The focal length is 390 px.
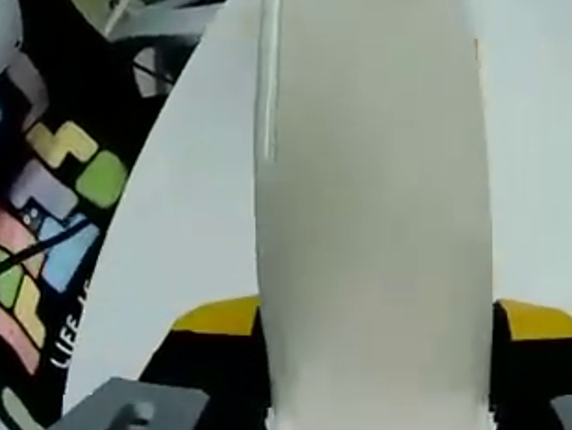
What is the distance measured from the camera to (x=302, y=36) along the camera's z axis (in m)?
0.082

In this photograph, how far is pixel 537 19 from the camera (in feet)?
0.675

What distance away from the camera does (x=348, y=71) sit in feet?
0.271

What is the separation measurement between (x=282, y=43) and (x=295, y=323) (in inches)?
2.49

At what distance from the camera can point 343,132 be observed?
8.4 cm

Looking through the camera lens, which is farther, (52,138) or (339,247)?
(52,138)

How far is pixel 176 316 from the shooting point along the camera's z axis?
0.664ft

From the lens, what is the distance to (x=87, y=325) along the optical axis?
0.215 m

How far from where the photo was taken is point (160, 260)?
0.713ft

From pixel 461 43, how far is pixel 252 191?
5.94 inches

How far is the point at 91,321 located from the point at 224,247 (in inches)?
4.08

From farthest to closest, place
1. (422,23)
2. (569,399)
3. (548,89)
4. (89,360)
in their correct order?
(89,360) > (548,89) > (422,23) > (569,399)

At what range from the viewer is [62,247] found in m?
0.253

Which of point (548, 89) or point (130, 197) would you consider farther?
point (130, 197)

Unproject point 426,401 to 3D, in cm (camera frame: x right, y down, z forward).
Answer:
(3.2, 4.9, 8.8)

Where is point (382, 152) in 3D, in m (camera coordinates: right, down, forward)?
(0.021, -0.014, 0.084)

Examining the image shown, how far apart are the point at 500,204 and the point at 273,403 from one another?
148 millimetres

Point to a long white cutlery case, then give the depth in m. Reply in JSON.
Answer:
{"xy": [371, 164], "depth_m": 0.084}

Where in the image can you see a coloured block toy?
[39,221]
